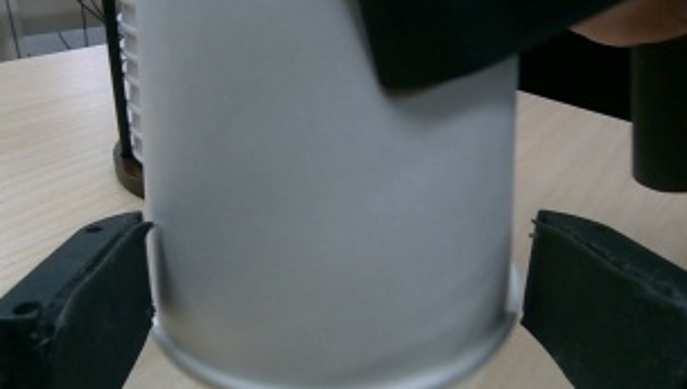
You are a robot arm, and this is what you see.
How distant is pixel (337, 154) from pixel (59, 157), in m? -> 0.290 meters.
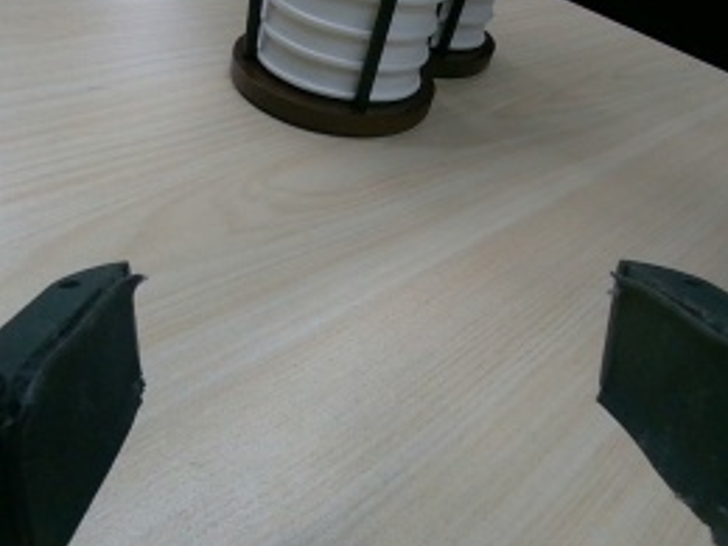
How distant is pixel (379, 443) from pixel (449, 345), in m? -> 0.047 meters.
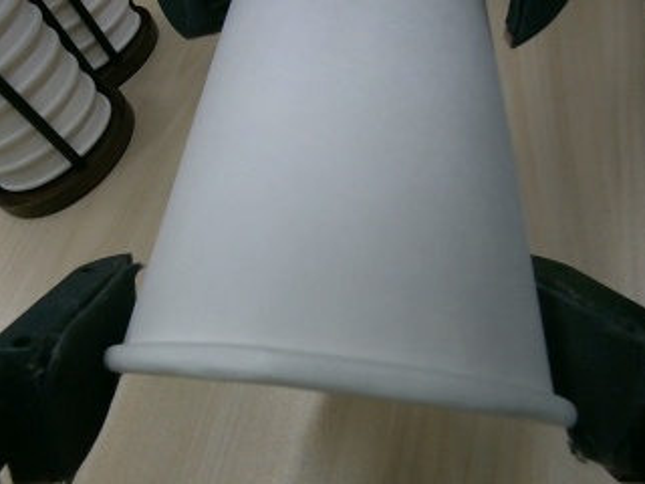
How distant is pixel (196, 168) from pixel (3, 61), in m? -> 0.193 meters.
